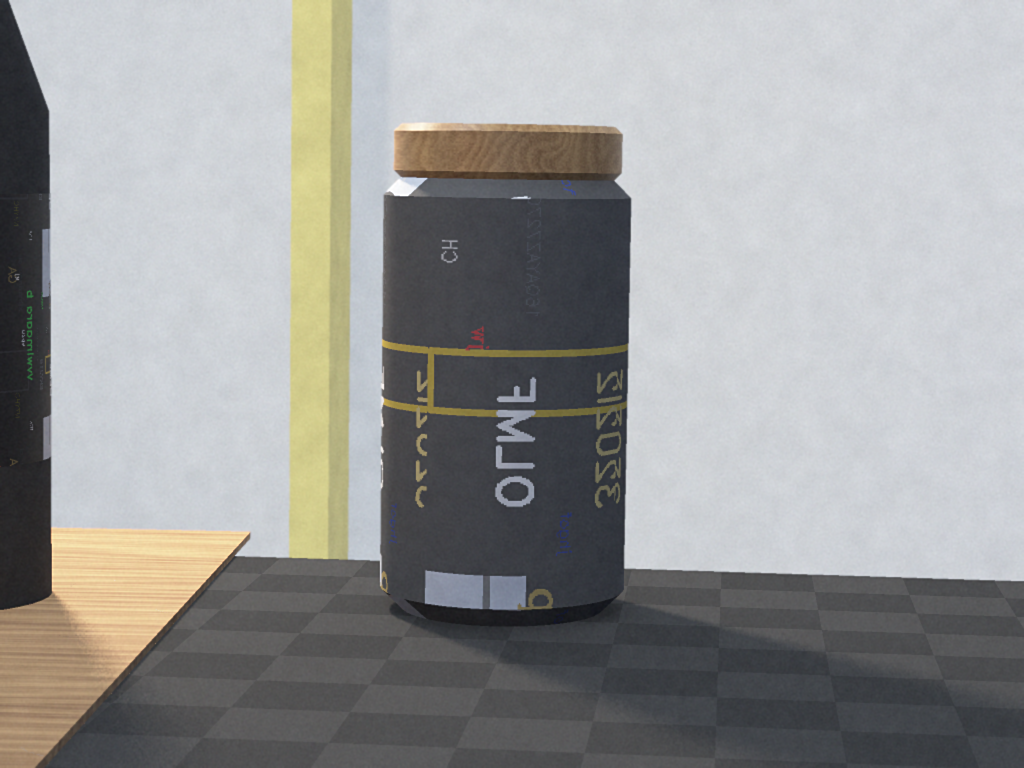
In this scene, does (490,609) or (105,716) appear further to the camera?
(490,609)

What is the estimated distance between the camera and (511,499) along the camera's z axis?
617 mm

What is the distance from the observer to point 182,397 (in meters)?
4.141

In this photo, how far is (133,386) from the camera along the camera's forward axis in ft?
13.694

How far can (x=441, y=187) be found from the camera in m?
0.616

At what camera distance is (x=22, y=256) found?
624 millimetres

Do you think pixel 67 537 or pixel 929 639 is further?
pixel 67 537

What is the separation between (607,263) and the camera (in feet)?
2.047

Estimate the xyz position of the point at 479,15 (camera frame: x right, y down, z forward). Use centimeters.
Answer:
(-5.6, -63.2, 388.3)

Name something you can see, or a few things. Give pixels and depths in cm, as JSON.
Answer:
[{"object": "jar", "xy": [504, 373], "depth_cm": 61.3}]

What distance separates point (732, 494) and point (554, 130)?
3.222 m

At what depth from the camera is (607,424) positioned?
2.066 feet

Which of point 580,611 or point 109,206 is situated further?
point 109,206

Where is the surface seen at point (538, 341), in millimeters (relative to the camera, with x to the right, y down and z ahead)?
(7, -12, 614)

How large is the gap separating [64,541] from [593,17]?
315.8cm

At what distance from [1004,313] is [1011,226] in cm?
13.9

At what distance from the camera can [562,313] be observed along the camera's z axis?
615 mm

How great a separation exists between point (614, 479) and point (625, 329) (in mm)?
42
